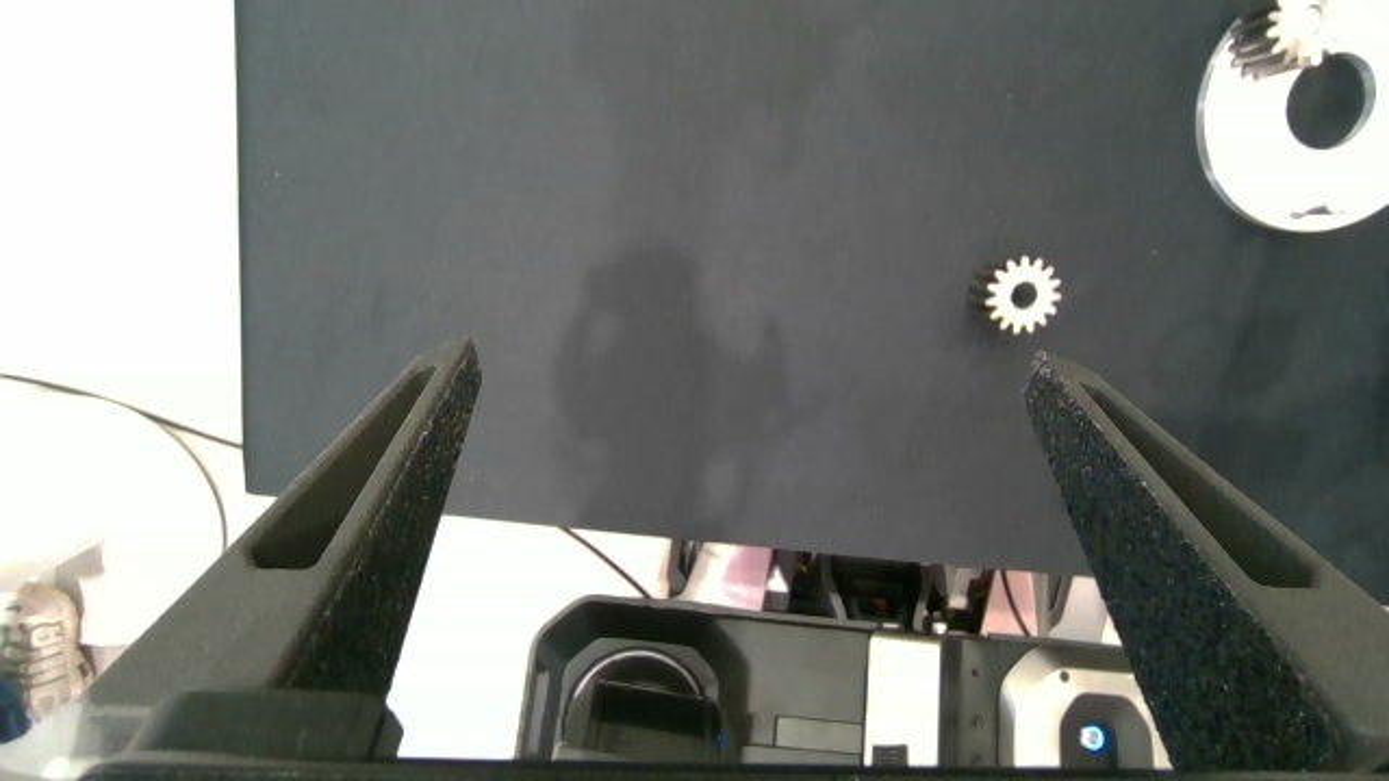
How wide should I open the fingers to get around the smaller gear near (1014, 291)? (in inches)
1.6
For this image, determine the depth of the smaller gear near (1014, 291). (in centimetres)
39.4
